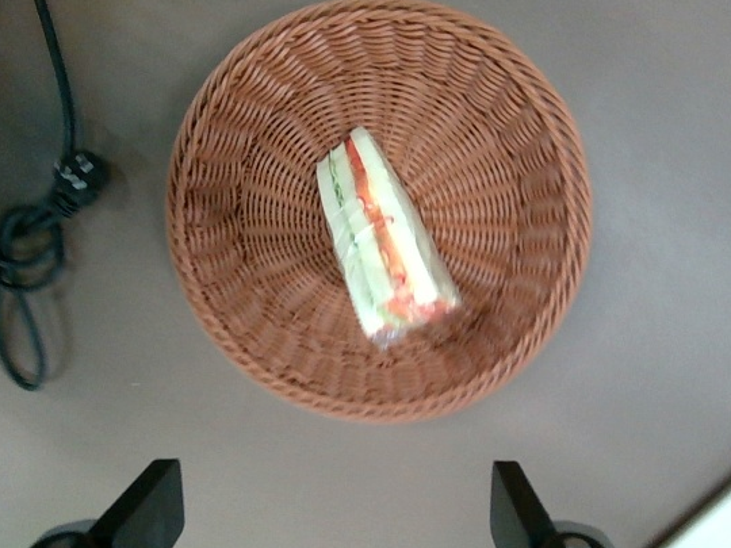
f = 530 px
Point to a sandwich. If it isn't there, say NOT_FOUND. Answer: column 385, row 238
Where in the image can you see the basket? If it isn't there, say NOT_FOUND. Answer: column 219, row 196
